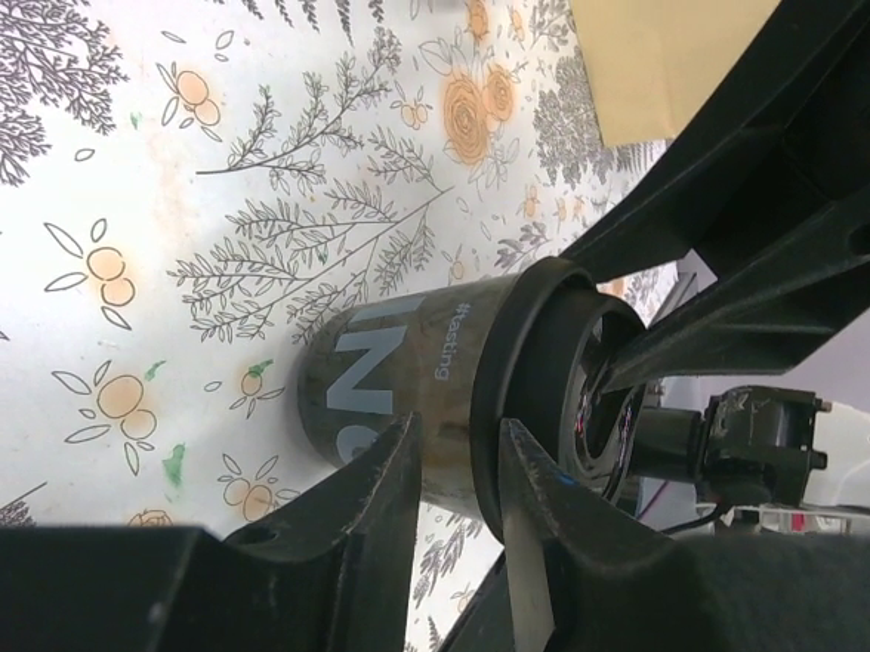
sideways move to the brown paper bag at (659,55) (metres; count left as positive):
-0.136
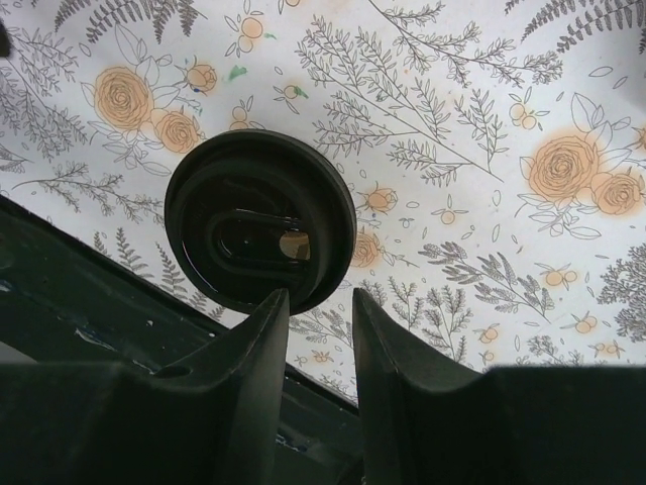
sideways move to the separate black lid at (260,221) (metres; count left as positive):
+0.025
